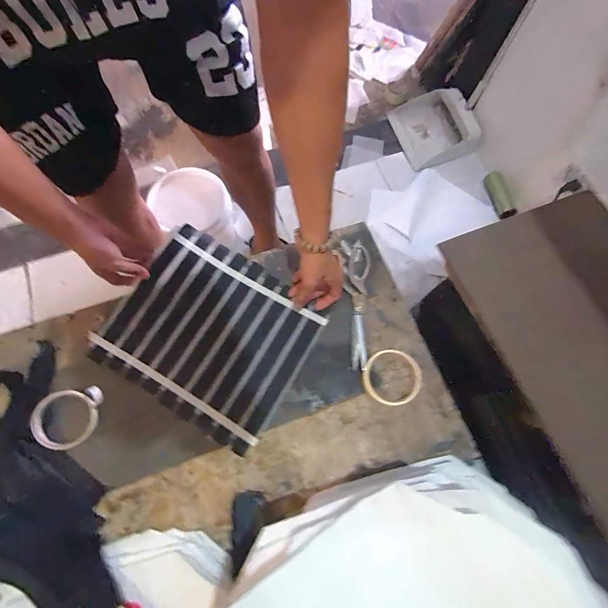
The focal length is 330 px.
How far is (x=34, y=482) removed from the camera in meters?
0.485

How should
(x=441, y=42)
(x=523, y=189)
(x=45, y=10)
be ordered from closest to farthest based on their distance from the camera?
(x=45, y=10) → (x=523, y=189) → (x=441, y=42)

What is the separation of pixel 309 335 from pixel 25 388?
0.475 m

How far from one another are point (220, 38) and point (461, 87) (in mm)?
964

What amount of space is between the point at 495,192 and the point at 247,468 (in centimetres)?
113.1

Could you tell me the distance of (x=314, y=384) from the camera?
1.832 ft

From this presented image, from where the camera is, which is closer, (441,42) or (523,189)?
(523,189)

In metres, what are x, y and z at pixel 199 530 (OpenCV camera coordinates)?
(-0.153, 0.334, 0.484)

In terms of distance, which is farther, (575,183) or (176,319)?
(575,183)

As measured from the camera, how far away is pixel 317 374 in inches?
22.20

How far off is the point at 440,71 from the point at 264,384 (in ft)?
4.173

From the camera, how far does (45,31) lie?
381 mm

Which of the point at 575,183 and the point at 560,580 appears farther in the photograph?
the point at 575,183

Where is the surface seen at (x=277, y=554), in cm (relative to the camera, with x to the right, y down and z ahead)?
(-2.9, 27.4, 35.8)

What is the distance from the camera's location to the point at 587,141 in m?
0.841

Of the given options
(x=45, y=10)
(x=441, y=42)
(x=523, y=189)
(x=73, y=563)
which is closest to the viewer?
(x=45, y=10)

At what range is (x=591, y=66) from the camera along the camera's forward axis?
0.792 meters

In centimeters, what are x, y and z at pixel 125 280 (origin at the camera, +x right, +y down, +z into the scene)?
(-31.1, -4.2, 57.3)

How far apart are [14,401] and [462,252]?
2.532ft

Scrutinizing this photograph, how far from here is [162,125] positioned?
4.264 ft

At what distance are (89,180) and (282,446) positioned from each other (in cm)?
49.8

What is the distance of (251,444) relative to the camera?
1.717 feet

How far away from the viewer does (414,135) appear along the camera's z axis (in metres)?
1.203
